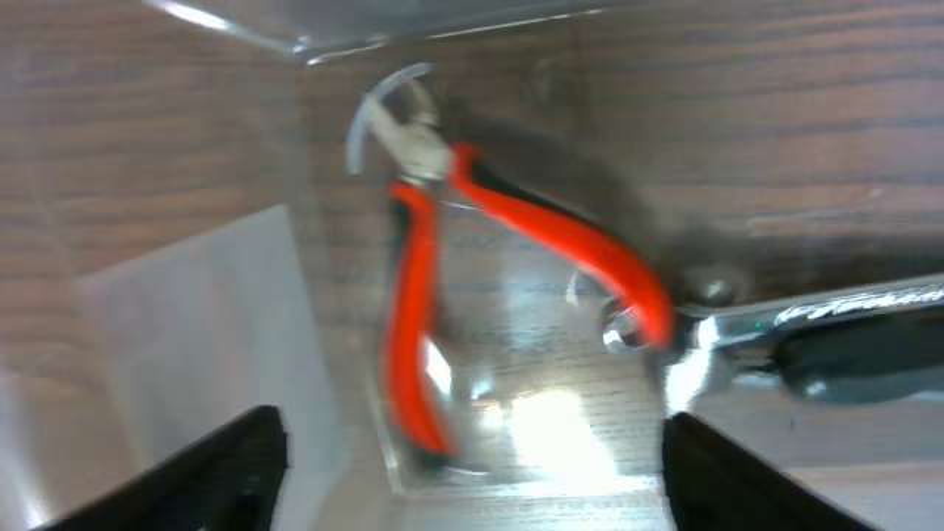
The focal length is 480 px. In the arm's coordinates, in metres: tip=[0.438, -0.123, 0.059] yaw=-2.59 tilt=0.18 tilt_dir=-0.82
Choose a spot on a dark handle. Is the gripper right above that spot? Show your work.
Dark handle: pixel (866, 360)
Spot straight below the gripper: (480, 314)
Offset right in the image ≈ 0.108 m
Offset up in the image ≈ -0.002 m
Image right, in the arm's axes = (cos(yaw), sin(yaw)) = (cos(-2.59), sin(-2.59)) = (-0.852, -0.524)
Image up, in the arm's axes = (-sin(yaw), cos(yaw)) = (0.524, -0.852)
Move = offset right × image right + offset up × image up = 0.108 × (-0.852, -0.524) + (-0.002) × (0.524, -0.852) = (-0.093, -0.055) m
Goal = tip + move = (0.438, -0.123) + (-0.093, -0.055) = (0.345, -0.178) m
Length of the move = √((-0.093)² + (-0.055)²) = 0.108 m
Lined up (within 0.02 m)? 0.108 ≥ 0.02, so no
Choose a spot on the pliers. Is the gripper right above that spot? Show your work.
Pliers: pixel (434, 161)
Spot straight below the gripper: (480, 314)
Offset right in the image ≈ -0.015 m
Offset up in the image ≈ 0.049 m
Image right, in the arm's axes = (cos(yaw), sin(yaw)) = (cos(-2.59), sin(-2.59)) = (-0.852, -0.524)
Image up, in the arm's axes = (-sin(yaw), cos(yaw)) = (0.524, -0.852)
Move = offset right × image right + offset up × image up = -0.015 × (-0.852, -0.524) + 0.049 × (0.524, -0.852) = (0.038, -0.034) m
Goal = tip + move = (0.438, -0.123) + (0.038, -0.034) = (0.476, -0.157) m
Length of the move = √(0.038² + (-0.034)²) = 0.051 m
Lined up (within 0.02 m)? 0.051 ≥ 0.02, so no
